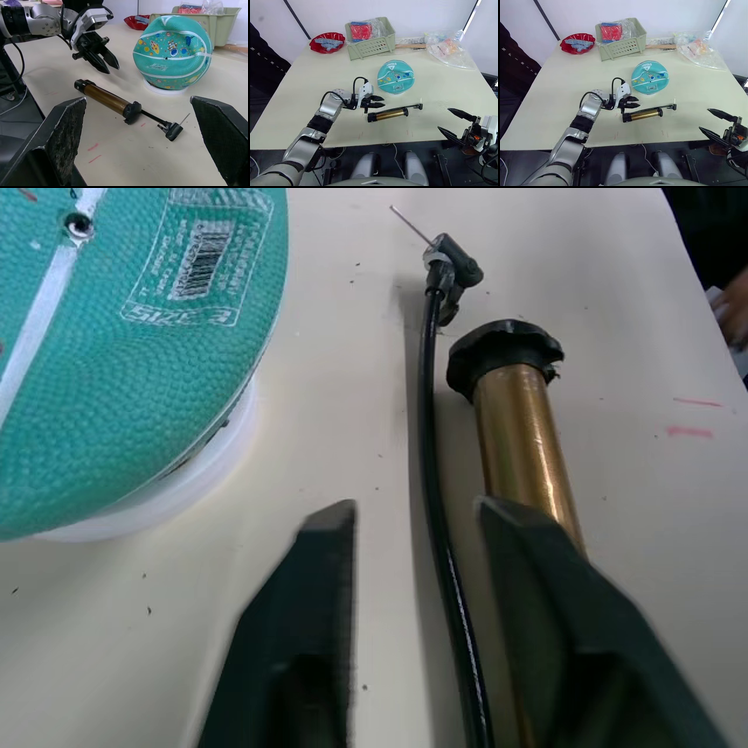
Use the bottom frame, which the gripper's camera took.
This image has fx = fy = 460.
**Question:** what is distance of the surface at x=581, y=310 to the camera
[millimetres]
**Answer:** 241 mm

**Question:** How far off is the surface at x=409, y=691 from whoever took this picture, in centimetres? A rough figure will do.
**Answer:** 13 cm

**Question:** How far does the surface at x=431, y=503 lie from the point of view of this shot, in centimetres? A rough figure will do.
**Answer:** 16 cm

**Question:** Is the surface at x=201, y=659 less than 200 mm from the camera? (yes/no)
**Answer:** Yes

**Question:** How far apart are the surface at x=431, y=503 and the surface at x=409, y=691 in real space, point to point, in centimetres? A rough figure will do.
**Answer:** 6 cm

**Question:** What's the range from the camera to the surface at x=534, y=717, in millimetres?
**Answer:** 73 mm

